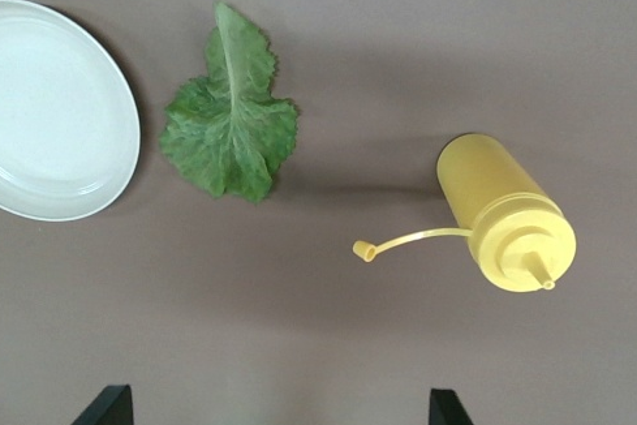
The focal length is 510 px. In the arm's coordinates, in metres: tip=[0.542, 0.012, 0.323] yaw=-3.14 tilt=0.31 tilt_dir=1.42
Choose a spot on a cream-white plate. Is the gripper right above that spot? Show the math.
Cream-white plate: pixel (25, 103)
Going straight down, the gripper lands at: (320, 137)
Error right in the image ≈ -0.269 m
Error up in the image ≈ 0.032 m
Image right, in the arm's axes = (cos(yaw), sin(yaw)) = (cos(-3.14), sin(-3.14)) = (-1.000, -0.002)
Image up, in the arm's axes = (-sin(yaw), cos(yaw)) = (0.002, -1.000)
Move = error right × image right + error up × image up = -0.269 × (-1.000, -0.002) + 0.032 × (0.002, -1.000) = (0.269, -0.031) m
Target = tip + move = (0.542, 0.012) + (0.269, -0.031) = (0.811, -0.019) m
Length of the move = √(0.269² + (-0.031)²) = 0.271 m
Lined up (within 0.02 m)? 0.271 ≥ 0.02, so no
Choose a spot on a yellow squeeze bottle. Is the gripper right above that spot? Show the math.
Yellow squeeze bottle: pixel (520, 237)
Going straight down, the gripper lands at: (320, 137)
Error right in the image ≈ 0.128 m
Error up in the image ≈ -0.017 m
Image right, in the arm's axes = (cos(yaw), sin(yaw)) = (cos(-3.14), sin(-3.14)) = (-1.000, -0.002)
Image up, in the arm's axes = (-sin(yaw), cos(yaw)) = (0.002, -1.000)
Move = error right × image right + error up × image up = 0.128 × (-1.000, -0.002) + (-0.017) × (0.002, -1.000) = (-0.128, 0.017) m
Target = tip + move = (0.542, 0.012) + (-0.128, 0.017) = (0.414, 0.029) m
Length of the move = √((-0.128)² + 0.017²) = 0.129 m
Lined up (within 0.02 m)? 0.129 ≥ 0.02, so no
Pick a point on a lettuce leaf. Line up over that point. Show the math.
Lettuce leaf: pixel (228, 137)
Going straight down, the gripper lands at: (320, 137)
Error right in the image ≈ -0.081 m
Error up in the image ≈ 0.004 m
Image right, in the arm's axes = (cos(yaw), sin(yaw)) = (cos(-3.14), sin(-3.14)) = (-1.000, -0.002)
Image up, in the arm's axes = (-sin(yaw), cos(yaw)) = (0.002, -1.000)
Move = error right × image right + error up × image up = -0.081 × (-1.000, -0.002) + 0.004 × (0.002, -1.000) = (0.081, -0.004) m
Target = tip + move = (0.542, 0.012) + (0.081, -0.004) = (0.623, 0.008) m
Length of the move = √(0.081² + (-0.004)²) = 0.081 m
Lined up before the move (within 0.02 m)? 0.081 ≥ 0.02, so no
